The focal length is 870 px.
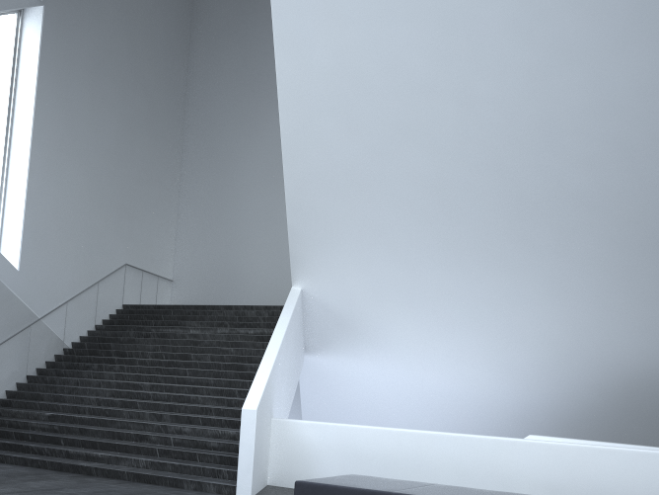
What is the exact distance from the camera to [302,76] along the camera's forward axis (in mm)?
14348

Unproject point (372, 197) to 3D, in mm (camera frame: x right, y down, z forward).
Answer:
(742, -871, 15396)

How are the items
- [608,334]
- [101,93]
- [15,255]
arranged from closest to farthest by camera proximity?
[608,334] < [15,255] < [101,93]

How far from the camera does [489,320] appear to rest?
16.0 meters

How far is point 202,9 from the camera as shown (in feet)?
91.6

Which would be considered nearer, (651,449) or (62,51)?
(651,449)

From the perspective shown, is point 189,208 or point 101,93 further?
point 189,208

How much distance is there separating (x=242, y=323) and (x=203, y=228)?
277 inches

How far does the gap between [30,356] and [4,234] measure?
269 centimetres

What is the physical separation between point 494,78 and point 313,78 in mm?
3141

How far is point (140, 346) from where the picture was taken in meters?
19.5

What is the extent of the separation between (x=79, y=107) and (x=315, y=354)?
8.12 metres

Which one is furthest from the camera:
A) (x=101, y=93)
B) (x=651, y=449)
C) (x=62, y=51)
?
(x=101, y=93)

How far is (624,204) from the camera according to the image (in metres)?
12.7

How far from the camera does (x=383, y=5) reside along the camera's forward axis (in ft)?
41.4

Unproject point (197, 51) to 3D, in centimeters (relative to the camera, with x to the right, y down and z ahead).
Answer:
(-415, -613, 2772)

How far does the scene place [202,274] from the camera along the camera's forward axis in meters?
26.2

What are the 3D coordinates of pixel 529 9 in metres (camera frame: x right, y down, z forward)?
(2.54, -3.02, 11.51)

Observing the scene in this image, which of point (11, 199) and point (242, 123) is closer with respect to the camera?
point (11, 199)

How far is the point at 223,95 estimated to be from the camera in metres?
26.9

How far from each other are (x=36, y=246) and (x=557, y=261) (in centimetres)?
1115

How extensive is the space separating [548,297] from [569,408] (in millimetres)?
2839

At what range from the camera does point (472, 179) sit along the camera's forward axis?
45.7 feet
